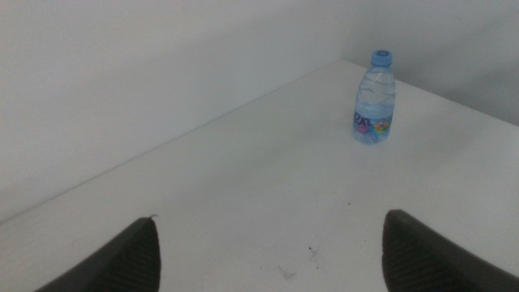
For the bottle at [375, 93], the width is 6 centimetres.
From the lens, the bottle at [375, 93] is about 58 centimetres away.
